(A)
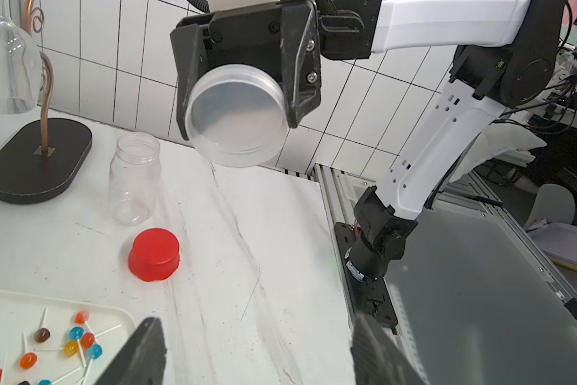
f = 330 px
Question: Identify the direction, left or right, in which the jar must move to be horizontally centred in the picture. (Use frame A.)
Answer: right

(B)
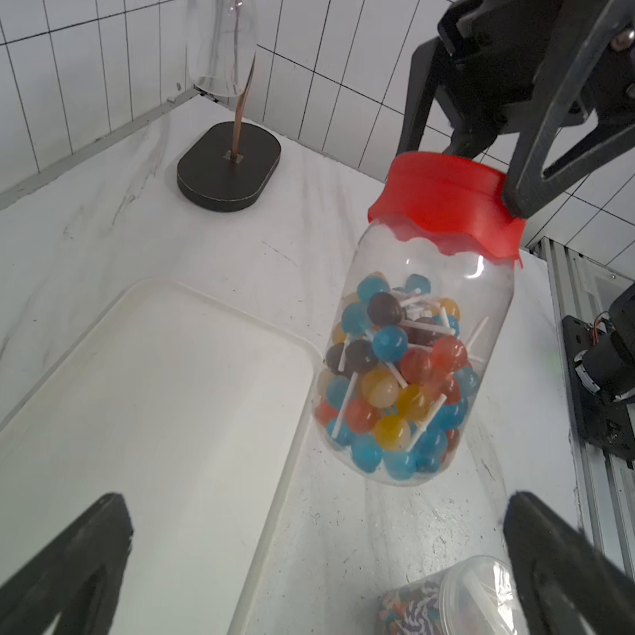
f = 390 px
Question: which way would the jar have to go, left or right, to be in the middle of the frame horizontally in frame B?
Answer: left

